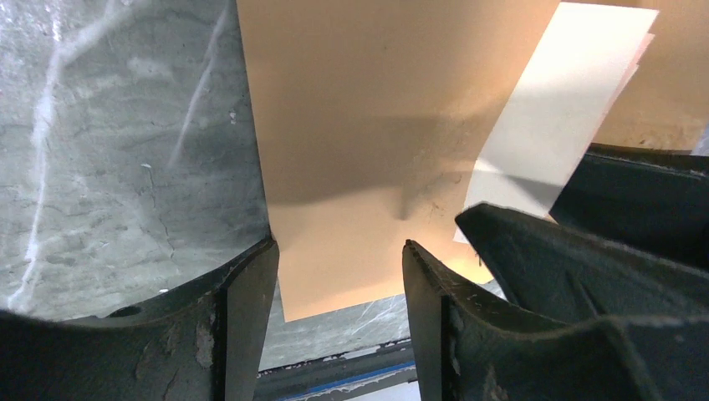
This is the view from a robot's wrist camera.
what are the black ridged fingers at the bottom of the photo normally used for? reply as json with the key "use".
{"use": "gripping and picking up objects"}
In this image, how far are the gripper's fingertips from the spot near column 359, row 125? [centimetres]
5.3 centimetres
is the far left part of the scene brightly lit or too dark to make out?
lit well enough to see clearly
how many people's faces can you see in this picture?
there are no faces in view.
